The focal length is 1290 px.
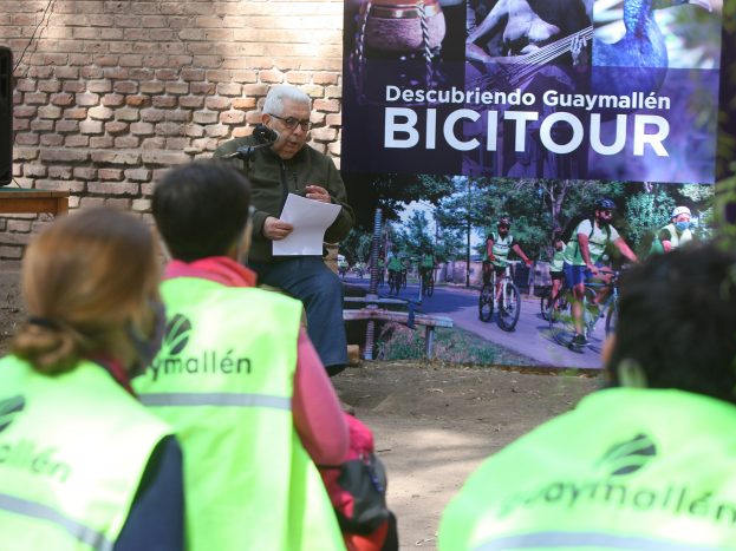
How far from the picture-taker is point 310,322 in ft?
21.2

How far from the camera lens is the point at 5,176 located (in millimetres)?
8501

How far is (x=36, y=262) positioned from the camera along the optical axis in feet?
6.30

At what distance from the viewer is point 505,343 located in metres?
8.26

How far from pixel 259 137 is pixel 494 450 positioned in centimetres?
195

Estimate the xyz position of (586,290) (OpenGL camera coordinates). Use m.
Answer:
(1.38, -0.10, -8.15)

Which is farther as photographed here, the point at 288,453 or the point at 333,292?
the point at 333,292

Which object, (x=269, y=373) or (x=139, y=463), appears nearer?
(x=139, y=463)

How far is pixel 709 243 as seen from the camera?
5.50 feet

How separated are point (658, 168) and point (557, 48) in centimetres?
98

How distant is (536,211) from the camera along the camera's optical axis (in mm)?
8182

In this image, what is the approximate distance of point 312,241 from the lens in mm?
6453

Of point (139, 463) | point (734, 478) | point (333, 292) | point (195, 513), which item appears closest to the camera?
point (734, 478)

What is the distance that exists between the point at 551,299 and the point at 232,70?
2.62 m

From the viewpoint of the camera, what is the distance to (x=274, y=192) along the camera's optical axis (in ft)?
21.3

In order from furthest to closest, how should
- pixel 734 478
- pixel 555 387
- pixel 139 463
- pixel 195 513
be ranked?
1. pixel 555 387
2. pixel 195 513
3. pixel 139 463
4. pixel 734 478

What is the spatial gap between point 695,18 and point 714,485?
550 millimetres

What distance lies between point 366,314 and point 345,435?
19.3 feet

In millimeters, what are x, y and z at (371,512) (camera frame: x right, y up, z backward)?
(7, -484, -2629)

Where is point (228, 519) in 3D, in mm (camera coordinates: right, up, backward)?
(-255, -448, -2367)

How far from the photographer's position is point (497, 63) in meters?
8.15

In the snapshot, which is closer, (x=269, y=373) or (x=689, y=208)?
(x=269, y=373)

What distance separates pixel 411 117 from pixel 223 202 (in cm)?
574
